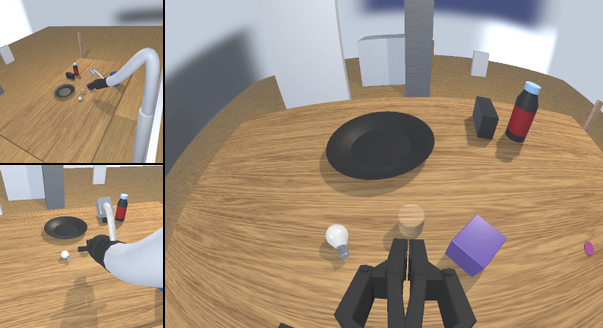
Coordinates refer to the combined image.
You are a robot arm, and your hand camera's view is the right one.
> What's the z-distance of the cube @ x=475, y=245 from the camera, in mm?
About 146 mm.
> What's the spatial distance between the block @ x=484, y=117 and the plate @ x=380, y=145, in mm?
About 186 mm.
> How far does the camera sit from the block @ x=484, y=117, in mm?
About 286 mm.
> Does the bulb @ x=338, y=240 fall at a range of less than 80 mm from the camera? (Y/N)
N.
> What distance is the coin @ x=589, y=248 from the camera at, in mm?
About 130 mm.
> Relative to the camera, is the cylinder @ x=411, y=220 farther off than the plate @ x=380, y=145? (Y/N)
N.
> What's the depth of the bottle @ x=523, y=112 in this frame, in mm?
About 261 mm.
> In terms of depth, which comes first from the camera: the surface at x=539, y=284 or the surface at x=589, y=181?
The surface at x=539, y=284.
